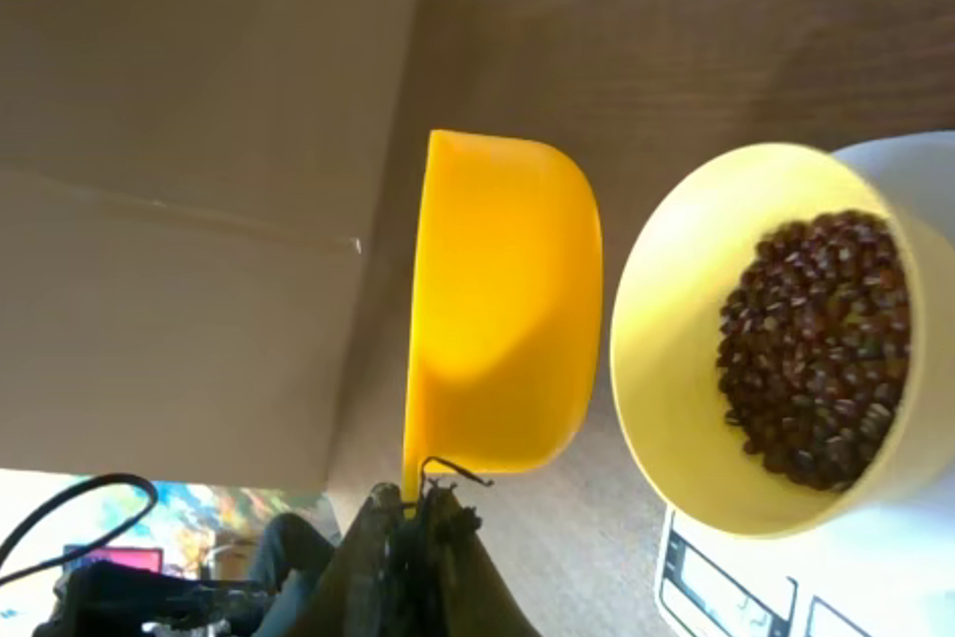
[request] How wide do my fingers need to spread to hold the bowl? In inches, please. Format: JSON
[reply] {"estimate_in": 4.5}
[request] What depth does the camera see the bowl at? In inches, please. Format: JSON
[reply] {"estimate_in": 8.9}
[request] Work out how far the scoop is from the camera's viewpoint. In inches, please. Format: JSON
[reply] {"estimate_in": 4.2}
[request] I need the actual distance from the scoop @ (501, 299) to the bowl @ (793, 337), not the on-screen one. In inches, please. Format: JSON
[reply] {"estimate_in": 6.5}
